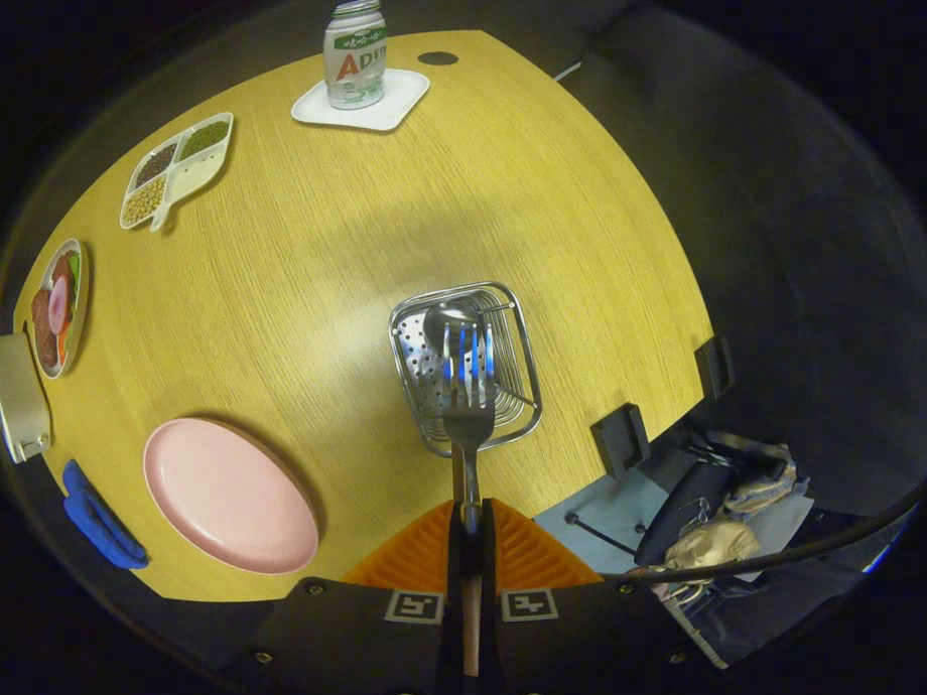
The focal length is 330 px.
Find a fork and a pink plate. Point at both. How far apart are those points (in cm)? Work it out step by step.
Fork: pixel (460, 409), depth ≈ 15.1 cm
Pink plate: pixel (228, 497), depth ≈ 23.4 cm
Difference in the image plane ≈ 26.2 cm
Depth difference = 23.4 − 15.1 = 8.3 cm
Total distance = √(difference in the image plane² + depth difference²) = √(26.2² + 8.3²) = 27.5 cm
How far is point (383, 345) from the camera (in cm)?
26.9
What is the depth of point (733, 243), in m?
0.273
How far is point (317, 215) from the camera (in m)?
0.240
